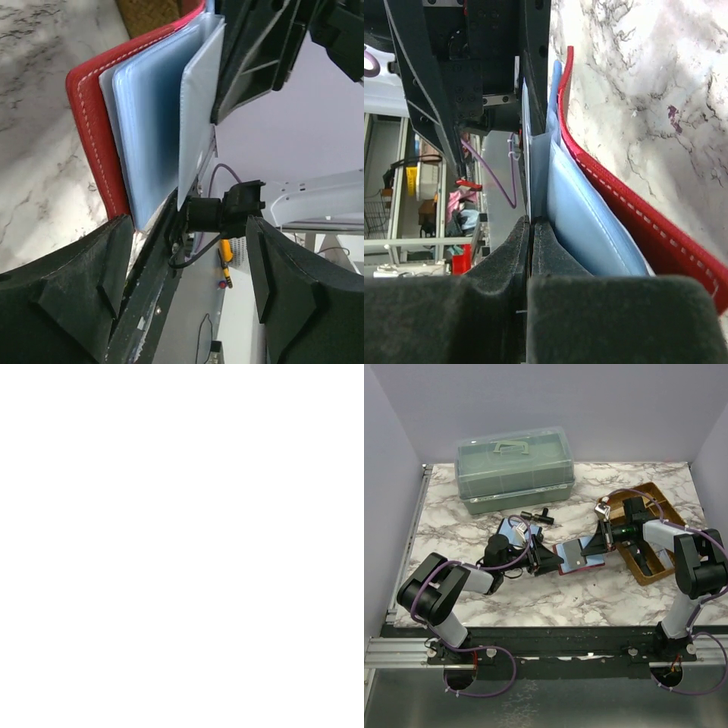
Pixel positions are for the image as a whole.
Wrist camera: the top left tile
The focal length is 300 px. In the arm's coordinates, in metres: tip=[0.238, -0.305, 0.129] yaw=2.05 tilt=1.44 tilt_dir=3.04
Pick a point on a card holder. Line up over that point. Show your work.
Card holder: at (93, 129)
Where the gripper would land: (0, 222)
Error right in the image ≈ -0.051 m, after correcting for the viewing angle (in raw pixels, the point is right of the landing spot)
Error up in the image ≈ 0.034 m
Image right, in the arm's axes = (cos(yaw), sin(yaw)) = (cos(2.05), sin(2.05)) = (-0.461, 0.887)
Image up, in the arm's axes = (-sin(yaw), cos(yaw)) = (-0.887, -0.461)
Move = error right × image right + error up × image up = -0.051 × (-0.461, 0.887) + 0.034 × (-0.887, -0.461) = (-0.007, -0.061) m
Goal = tip + move = (0.238, -0.305) + (-0.007, -0.061) = (0.231, -0.366) m
Distance to move = √((-0.007)² + (-0.061)²) = 0.061 m
Lined up before moving (within 0.02 m)? 0.061 ≥ 0.02, so no
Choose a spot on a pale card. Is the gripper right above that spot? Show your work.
Pale card: at (202, 114)
Where the gripper would land: (0, 222)
Error right in the image ≈ 0.004 m
Error up in the image ≈ 0.057 m
Image right, in the arm's axes = (cos(yaw), sin(yaw)) = (cos(2.05), sin(2.05)) = (-0.461, 0.887)
Image up, in the arm's axes = (-sin(yaw), cos(yaw)) = (-0.887, -0.461)
Move = error right × image right + error up × image up = 0.004 × (-0.461, 0.887) + 0.057 × (-0.887, -0.461) = (-0.052, -0.023) m
Goal = tip + move = (0.238, -0.305) + (-0.052, -0.023) = (0.186, -0.328) m
Distance to move = √((-0.052)² + (-0.023)²) = 0.057 m
Lined up (within 0.02 m)? 0.057 ≥ 0.02, so no
